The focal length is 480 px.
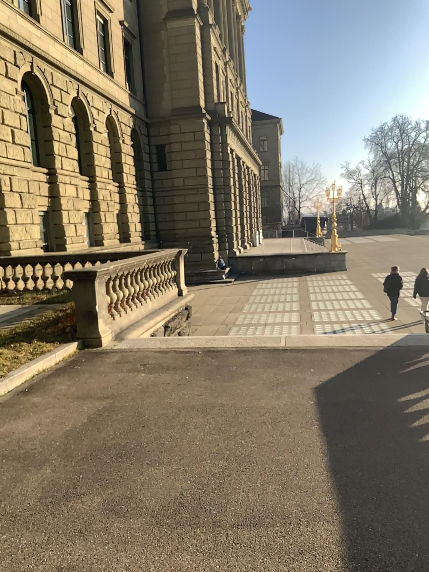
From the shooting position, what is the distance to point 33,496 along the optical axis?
2.81 m

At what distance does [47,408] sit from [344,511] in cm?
270

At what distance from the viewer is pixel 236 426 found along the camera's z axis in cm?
365

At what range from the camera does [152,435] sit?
356cm

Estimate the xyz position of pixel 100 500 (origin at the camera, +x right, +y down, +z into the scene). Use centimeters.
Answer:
(-65, 127, 274)

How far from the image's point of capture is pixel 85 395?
4441mm

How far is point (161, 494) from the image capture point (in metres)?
2.78

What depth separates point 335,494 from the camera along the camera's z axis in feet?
8.82

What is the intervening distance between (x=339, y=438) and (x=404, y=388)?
3.87 ft

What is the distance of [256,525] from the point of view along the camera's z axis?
8.05ft

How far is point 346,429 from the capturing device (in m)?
3.50

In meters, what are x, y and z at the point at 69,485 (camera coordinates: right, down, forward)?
(-0.88, 1.26, 2.92)

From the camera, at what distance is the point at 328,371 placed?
4.86 meters

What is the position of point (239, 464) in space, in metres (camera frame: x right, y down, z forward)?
(0.16, 1.19, 3.07)

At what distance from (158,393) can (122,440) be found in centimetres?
95
